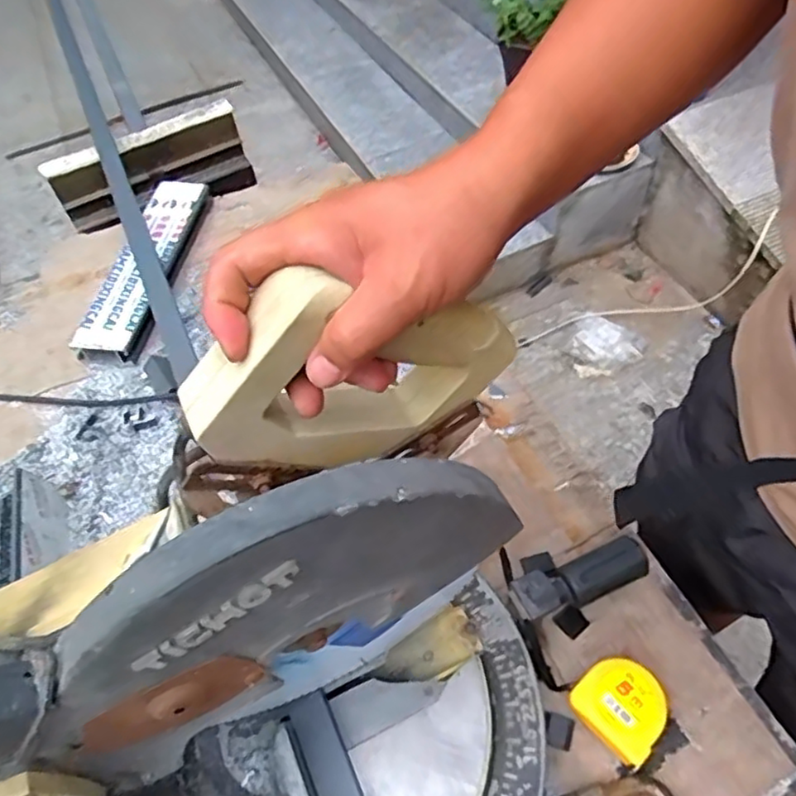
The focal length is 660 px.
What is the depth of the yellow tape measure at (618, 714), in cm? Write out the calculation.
Edge pixels: (588, 669), (659, 739)
Real size ≈ 8.2 cm
Apparent size = √((659 - 588)² + (739 - 669)²) = 100 px
Depth = focal length × real size / apparent size = 660 × 8.2 / 100 = 54.1 cm
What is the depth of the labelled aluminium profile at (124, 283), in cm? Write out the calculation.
Edge pixels: (195, 182), (97, 362)
Real size ≈ 28.7 cm
Apparent size = √((195 - 97)² + (362 - 182)²) = 205 px
Depth = focal length × real size / apparent size = 660 × 28.7 / 205 = 92.4 cm
